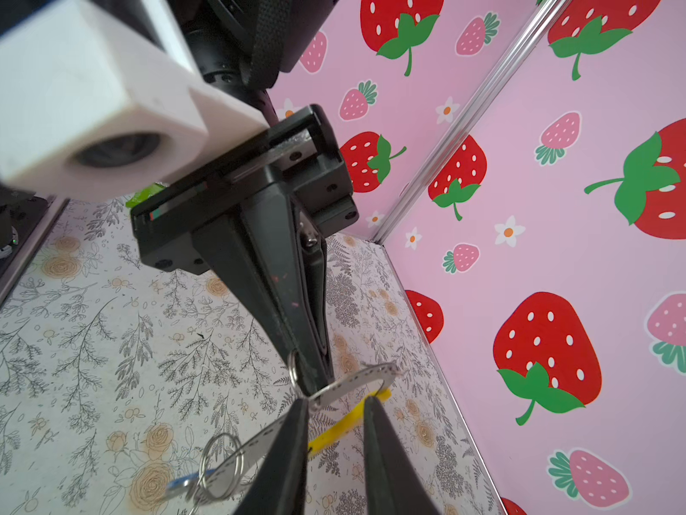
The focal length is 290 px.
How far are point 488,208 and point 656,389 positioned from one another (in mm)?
391

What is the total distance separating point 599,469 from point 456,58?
0.758 metres

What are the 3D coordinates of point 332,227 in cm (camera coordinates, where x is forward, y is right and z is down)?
(17.5, -0.7, -1.7)

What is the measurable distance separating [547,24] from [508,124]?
7.87 inches

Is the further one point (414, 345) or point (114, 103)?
point (414, 345)

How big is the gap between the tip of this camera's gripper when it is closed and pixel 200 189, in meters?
0.103

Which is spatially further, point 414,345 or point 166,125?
point 414,345

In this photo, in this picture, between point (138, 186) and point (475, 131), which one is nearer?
point (138, 186)

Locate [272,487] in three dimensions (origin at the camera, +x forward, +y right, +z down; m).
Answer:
(0.061, -0.015, 0.045)

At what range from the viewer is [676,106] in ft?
1.474

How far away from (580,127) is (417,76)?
33.6 cm

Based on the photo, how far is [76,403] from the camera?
30.5 cm

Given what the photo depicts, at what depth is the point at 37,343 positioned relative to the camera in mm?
319

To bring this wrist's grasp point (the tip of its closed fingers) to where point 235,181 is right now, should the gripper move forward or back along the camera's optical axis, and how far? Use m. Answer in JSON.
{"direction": "forward", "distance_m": 0.032}

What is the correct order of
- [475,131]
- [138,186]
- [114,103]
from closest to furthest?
[114,103], [138,186], [475,131]

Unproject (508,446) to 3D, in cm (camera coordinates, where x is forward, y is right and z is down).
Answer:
(54.7, 30.4, 32.5)

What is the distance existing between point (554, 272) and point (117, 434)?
0.691 metres

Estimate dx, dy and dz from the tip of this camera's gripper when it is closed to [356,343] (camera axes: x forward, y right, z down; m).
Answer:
(0.479, 0.029, 0.110)

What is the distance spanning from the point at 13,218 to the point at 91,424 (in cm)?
29.5

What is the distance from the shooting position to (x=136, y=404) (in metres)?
0.331

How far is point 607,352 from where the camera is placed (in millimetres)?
463

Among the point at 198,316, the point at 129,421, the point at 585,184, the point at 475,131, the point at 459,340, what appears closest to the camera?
the point at 129,421

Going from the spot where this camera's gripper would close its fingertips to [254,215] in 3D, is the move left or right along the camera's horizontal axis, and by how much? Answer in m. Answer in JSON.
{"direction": "left", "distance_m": 0.035}

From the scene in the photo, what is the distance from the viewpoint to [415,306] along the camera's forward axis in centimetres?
79.3

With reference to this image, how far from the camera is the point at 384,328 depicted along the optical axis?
25.66 inches

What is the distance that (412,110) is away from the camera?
0.710m

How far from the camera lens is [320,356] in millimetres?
121
